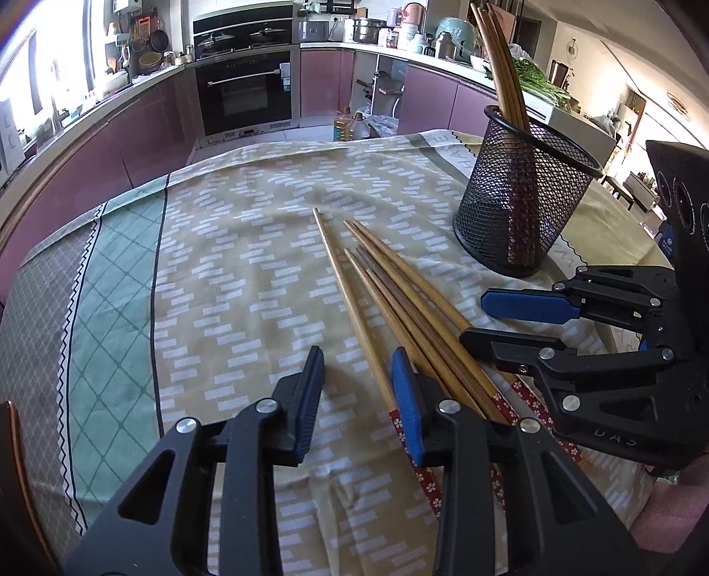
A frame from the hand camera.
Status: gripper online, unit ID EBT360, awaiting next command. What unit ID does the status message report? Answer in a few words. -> Unit ID EBT360
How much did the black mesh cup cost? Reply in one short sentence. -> The photo can't tell me what the cup cost.
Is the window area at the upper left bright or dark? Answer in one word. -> Bright
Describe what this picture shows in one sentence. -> Black gripper jaws reach over a table with a patterned cloth, where several chopsticks lie near a black mesh cup holding more, with a purple-cabineted kitchen behind.
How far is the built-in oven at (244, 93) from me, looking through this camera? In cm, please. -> Roughly 161.4 cm from the viewpoint.
